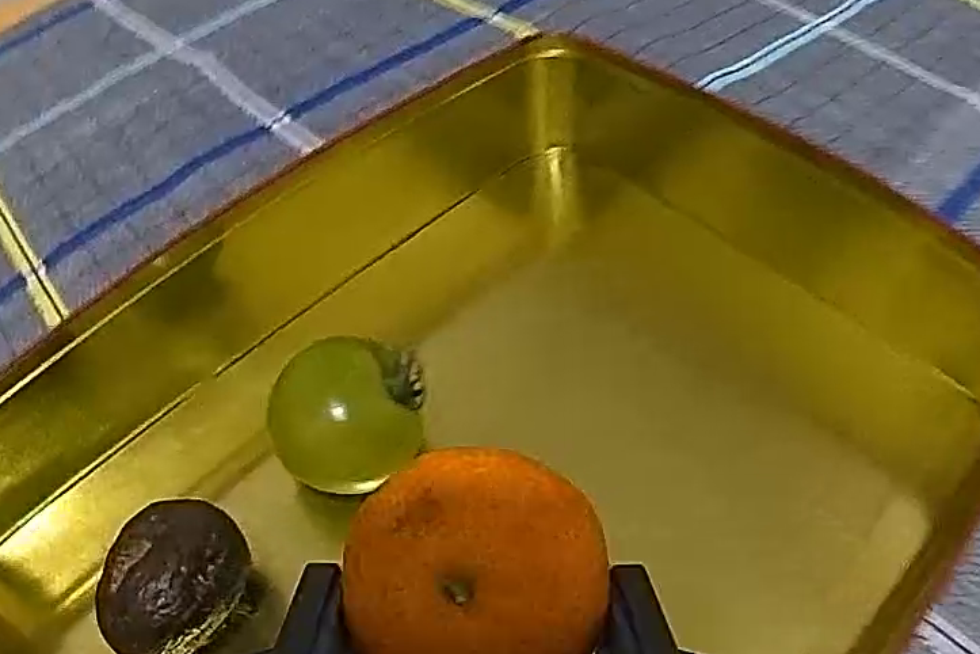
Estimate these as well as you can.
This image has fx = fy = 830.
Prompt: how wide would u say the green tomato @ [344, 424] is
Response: 36 millimetres

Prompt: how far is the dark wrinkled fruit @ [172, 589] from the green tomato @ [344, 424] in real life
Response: 52 millimetres

